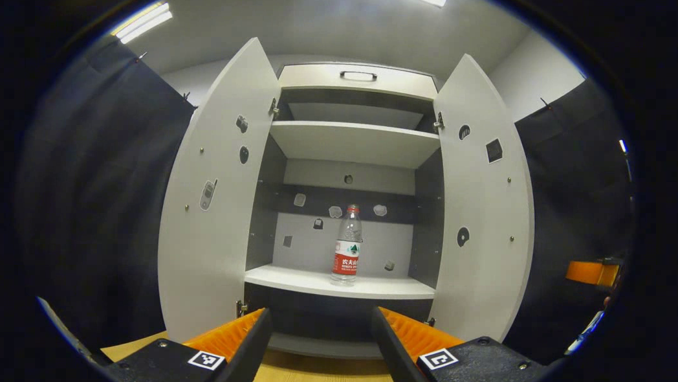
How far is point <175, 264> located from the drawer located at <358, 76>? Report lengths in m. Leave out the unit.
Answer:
0.687
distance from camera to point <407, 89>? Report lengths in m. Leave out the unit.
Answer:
0.536
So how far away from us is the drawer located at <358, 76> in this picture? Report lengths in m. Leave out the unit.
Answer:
0.555
